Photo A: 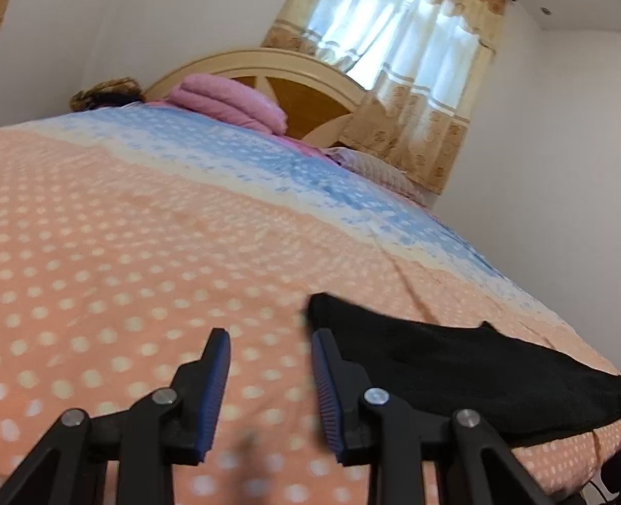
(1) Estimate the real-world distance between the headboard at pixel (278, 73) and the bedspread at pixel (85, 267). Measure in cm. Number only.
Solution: 164.1
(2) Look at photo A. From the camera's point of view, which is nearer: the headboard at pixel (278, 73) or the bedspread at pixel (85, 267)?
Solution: bedspread
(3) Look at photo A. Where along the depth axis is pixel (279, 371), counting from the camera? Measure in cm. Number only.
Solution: 16.4
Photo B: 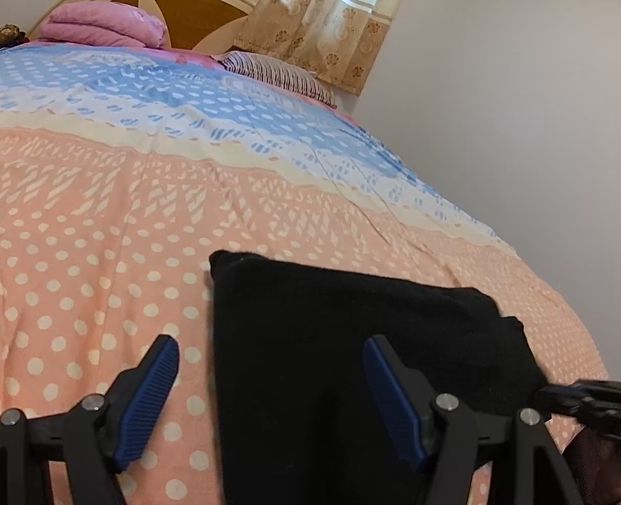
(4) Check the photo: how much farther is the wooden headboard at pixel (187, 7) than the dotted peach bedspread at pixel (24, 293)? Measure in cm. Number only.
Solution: 94.9
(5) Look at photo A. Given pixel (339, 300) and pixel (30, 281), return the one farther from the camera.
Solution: pixel (339, 300)
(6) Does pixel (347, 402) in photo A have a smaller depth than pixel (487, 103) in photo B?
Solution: yes
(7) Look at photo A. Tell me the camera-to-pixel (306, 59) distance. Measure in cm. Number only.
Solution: 147.0
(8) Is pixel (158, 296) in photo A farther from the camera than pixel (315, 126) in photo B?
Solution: no
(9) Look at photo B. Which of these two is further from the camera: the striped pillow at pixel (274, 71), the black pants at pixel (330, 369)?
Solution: striped pillow
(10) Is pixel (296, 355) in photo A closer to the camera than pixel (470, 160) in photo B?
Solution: yes
